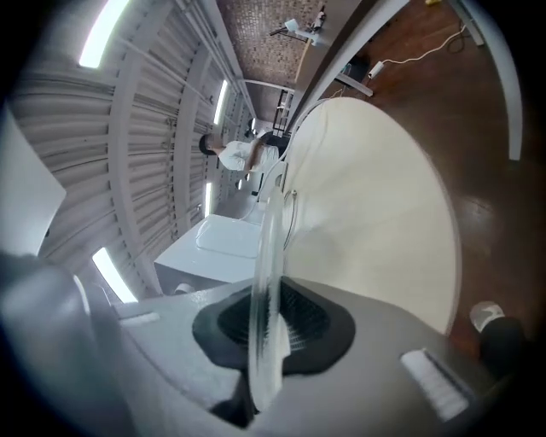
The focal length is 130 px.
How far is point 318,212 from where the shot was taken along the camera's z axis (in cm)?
17.3

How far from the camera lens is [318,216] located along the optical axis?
171 millimetres

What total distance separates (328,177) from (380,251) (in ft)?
0.392

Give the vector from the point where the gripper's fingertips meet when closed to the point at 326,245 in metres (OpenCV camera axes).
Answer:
(0.065, -0.020, 0.034)

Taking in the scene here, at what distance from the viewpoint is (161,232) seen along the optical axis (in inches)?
91.36

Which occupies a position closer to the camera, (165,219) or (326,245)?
(326,245)

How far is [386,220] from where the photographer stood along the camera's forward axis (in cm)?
7.4

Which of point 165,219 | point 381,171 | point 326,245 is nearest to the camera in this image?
point 381,171

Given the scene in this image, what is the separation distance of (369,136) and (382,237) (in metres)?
0.095

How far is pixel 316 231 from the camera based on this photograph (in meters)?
0.168

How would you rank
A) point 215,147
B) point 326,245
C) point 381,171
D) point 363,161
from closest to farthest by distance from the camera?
1. point 381,171
2. point 363,161
3. point 326,245
4. point 215,147

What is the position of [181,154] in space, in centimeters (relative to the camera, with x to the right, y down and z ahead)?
(-197.9, -131.6, 218.3)

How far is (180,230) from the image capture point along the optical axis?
2972 mm

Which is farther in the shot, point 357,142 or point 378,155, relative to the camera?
point 357,142

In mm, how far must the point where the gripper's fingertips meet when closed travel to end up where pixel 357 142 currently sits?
161

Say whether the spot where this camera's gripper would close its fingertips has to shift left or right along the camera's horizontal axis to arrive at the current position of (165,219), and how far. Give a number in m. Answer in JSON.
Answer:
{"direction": "left", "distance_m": 2.504}

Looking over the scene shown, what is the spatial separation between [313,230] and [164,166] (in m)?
3.084

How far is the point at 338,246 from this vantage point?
0.397 ft

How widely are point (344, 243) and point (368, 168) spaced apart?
73mm

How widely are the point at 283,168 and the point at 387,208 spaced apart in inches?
16.96

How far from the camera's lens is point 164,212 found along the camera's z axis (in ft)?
7.624

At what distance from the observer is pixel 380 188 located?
0.273ft

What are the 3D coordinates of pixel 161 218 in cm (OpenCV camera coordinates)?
(-248.7, 2.5, 226.6)

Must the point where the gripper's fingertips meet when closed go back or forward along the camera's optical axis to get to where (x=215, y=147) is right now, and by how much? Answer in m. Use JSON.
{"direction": "forward", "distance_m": 1.108}

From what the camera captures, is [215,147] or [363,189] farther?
[215,147]

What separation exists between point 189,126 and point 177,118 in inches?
14.20

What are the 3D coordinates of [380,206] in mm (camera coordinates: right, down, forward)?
(78, -8, 82)
